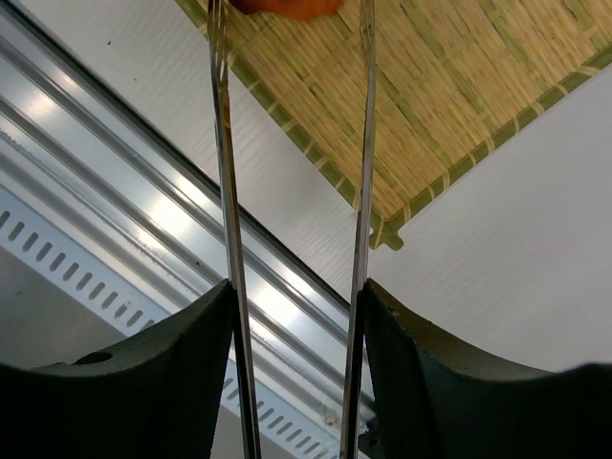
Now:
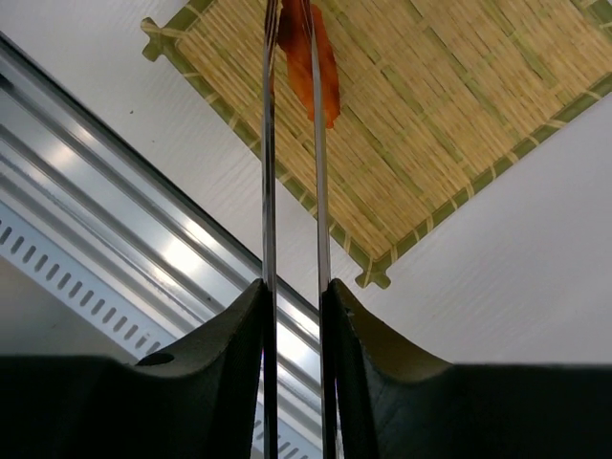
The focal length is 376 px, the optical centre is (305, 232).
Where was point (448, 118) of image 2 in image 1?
[471, 62]
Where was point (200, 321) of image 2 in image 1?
[188, 288]
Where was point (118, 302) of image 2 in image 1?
[94, 267]
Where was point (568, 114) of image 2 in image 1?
[603, 59]
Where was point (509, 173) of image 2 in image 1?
[532, 126]
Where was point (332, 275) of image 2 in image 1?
[336, 238]
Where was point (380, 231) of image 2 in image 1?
[392, 188]
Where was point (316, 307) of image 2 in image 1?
[318, 272]
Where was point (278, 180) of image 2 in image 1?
[281, 128]
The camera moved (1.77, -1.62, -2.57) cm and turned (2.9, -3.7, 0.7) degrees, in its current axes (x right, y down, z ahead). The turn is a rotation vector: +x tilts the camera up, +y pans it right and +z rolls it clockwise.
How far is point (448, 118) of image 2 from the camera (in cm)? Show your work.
Same point in image 1: (471, 62)
Lens distortion: small
With the camera's turn undone = (471, 62) rotated by (-2.9, 3.7, -0.7) degrees = (495, 77)
Disparity in x = 495 − 448 = 47 px
Pixels from centre = 495 − 305 = 190 px
Depth = (focal length × move right − pixels from centre × move ahead) ÷ disparity = (376 × 1.77 − 190 × (-2.57)) ÷ 47 = (665.52 − (-488.3)) ÷ 47 = 1153.82 ÷ 47 = 24.5 cm
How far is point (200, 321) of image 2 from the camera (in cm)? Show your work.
Same point in image 1: (188, 288)
Lens distortion: small
With the camera's turn undone = (188, 288) rotated by (-2.9, 3.7, -0.7) degrees = (214, 308)
Disparity in x = 214 − 200 = 14 px
Pixels from centre = 214 − 305 = -91 px
Depth = (focal length × move right − pixels from centre × move ahead) ÷ disparity = (376 × 1.77 − (-91) × (-2.57)) ÷ 14 = (665.52 − 233.87) ÷ 14 = 431.65 ÷ 14 = 30.8 cm
